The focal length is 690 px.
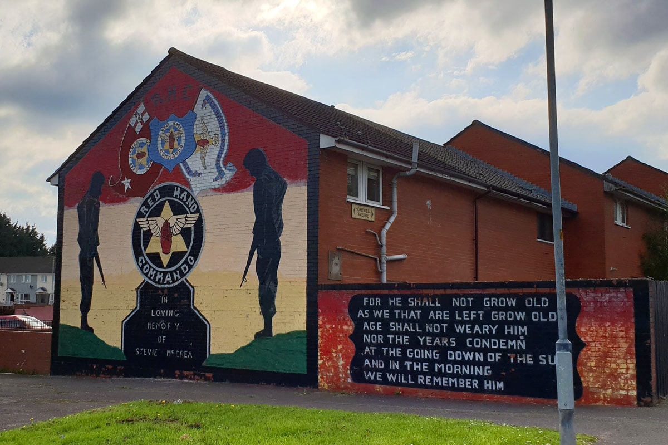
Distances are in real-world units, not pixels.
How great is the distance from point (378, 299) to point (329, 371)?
70.8 inches

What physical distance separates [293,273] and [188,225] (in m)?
3.42

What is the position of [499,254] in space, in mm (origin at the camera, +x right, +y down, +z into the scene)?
(5044, 987, 21234)

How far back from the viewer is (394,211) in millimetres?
16453

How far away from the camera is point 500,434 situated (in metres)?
8.48

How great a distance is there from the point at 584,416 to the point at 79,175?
47.7 feet

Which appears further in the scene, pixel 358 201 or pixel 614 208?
pixel 614 208

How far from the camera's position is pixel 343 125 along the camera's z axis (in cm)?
1880

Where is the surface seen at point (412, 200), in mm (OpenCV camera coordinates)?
(1977, -559, 17438)

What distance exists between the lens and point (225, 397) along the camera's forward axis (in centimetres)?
1282

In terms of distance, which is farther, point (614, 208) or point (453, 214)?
point (614, 208)

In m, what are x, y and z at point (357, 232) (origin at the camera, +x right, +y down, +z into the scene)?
(0.52, 0.22, 15.51)

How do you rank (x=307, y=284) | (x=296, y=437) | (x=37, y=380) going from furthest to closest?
1. (x=37, y=380)
2. (x=307, y=284)
3. (x=296, y=437)

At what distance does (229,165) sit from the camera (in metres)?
16.0

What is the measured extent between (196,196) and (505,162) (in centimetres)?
1632

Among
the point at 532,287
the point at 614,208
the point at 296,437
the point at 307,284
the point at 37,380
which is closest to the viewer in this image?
the point at 296,437

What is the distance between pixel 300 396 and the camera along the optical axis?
12.9 m

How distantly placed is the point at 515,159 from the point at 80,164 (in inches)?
681

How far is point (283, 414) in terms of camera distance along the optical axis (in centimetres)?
1029

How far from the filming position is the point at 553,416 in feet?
33.4

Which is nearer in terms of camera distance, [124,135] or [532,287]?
[532,287]

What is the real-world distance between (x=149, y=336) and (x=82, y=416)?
6.52 metres

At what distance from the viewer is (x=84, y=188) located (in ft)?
62.2
